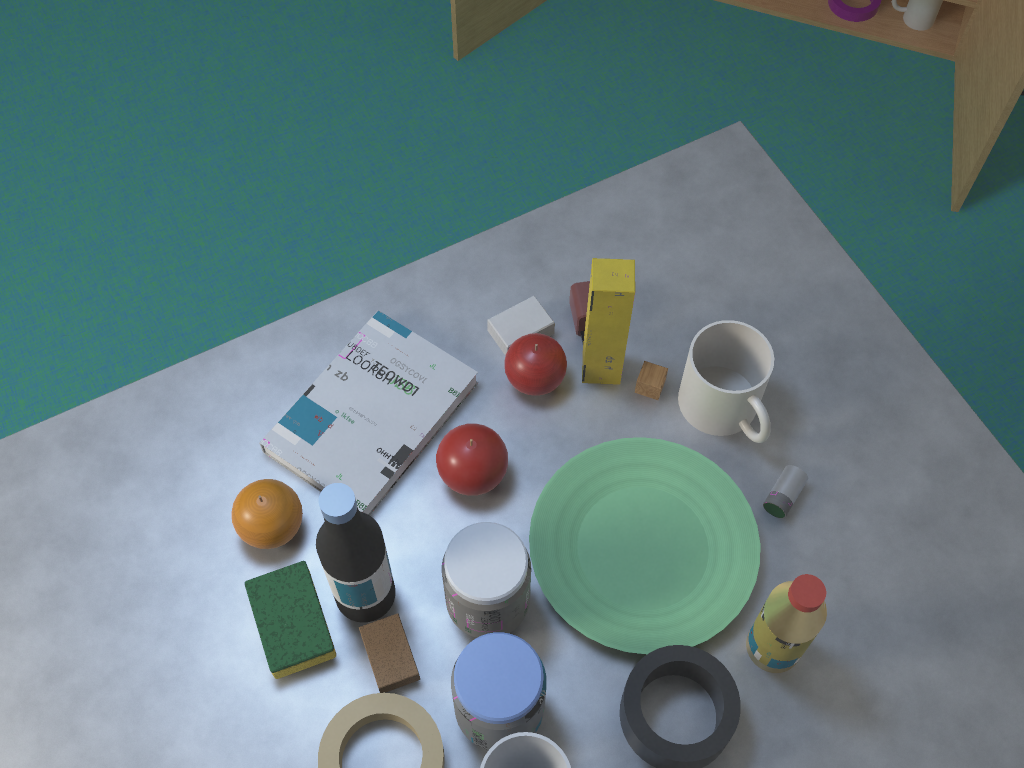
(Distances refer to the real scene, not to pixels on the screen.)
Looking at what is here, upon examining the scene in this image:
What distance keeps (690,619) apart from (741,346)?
0.961 ft

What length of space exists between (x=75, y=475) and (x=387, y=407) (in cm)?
33.0

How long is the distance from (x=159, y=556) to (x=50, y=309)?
1.20 meters

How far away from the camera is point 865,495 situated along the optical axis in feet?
4.16

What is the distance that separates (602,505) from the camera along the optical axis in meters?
1.26

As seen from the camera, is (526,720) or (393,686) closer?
(526,720)

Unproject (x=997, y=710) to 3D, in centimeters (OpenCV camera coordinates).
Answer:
(45.8, 30.8, 116.2)

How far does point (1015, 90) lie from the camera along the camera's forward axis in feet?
6.88

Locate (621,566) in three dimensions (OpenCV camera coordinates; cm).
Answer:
(10.9, 18.2, 122.6)

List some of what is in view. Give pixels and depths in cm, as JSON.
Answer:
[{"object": "jar", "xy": [486, 579], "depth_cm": 110.8}, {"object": "box", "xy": [389, 653], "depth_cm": 116.5}]

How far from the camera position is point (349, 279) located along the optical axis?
2.32 metres

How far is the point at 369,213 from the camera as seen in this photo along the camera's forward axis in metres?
2.39

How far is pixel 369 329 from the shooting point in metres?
1.33

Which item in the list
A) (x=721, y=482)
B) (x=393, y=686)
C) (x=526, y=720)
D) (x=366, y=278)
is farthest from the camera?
(x=366, y=278)

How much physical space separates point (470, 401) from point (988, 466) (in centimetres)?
54.7

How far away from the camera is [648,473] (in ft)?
4.17

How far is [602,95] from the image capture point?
8.326 feet
